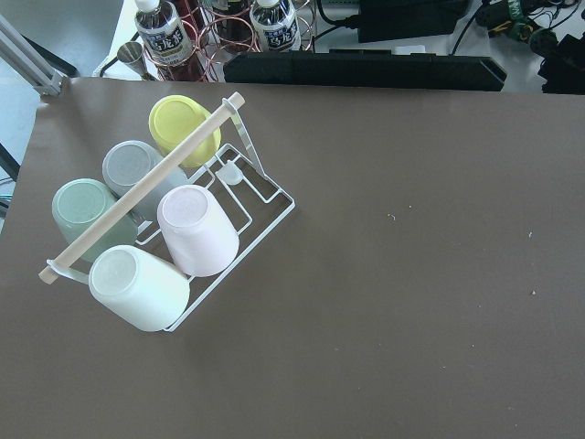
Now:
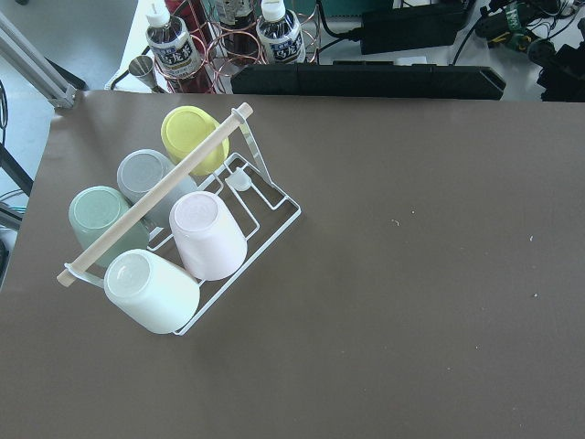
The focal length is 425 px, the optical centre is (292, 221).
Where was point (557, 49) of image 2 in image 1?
[559, 40]
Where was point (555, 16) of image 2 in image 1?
[558, 4]
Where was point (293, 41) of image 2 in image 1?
[288, 28]
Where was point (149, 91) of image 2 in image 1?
[139, 78]
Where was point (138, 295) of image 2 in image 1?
[124, 293]
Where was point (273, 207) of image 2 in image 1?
[266, 200]
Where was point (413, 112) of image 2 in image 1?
[411, 104]
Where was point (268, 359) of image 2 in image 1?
[260, 357]
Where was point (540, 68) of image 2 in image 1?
[542, 58]
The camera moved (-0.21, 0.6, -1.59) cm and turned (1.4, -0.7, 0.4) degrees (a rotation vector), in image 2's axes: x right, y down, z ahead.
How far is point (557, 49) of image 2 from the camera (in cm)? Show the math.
Same point in image 1: (559, 40)
Lens distortion: small
Corrected for the turn = (559, 40) rotated by (-1.4, 0.7, -0.4) degrees = (562, 49)
Parallax in x = 562 − 557 = 5 px, too small to triangulate
Depth by eye ≈ 70.3 cm
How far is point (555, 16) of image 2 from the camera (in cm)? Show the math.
Same point in image 1: (558, 4)
Lens distortion: small
Corrected for the turn = (558, 4) rotated by (-1.4, 0.7, -0.4) degrees = (561, 13)
Parallax in x = 561 − 555 = 6 px, too small to triangulate
Depth by eye ≈ 68.1 cm
